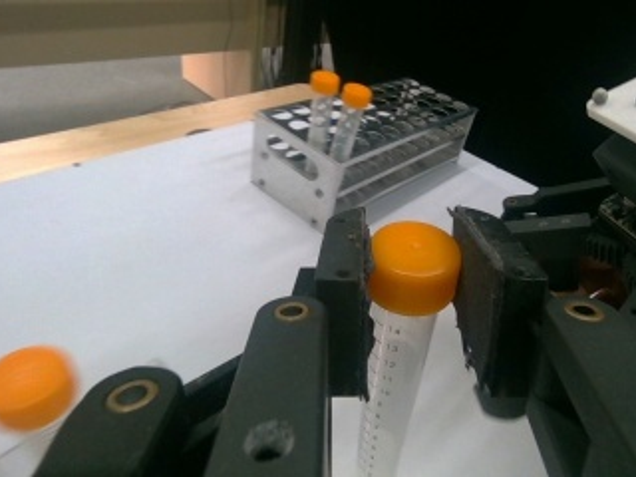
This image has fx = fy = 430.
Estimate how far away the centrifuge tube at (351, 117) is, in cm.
33.6
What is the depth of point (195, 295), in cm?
30.4
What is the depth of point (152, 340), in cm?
27.0
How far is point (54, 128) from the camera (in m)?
1.62
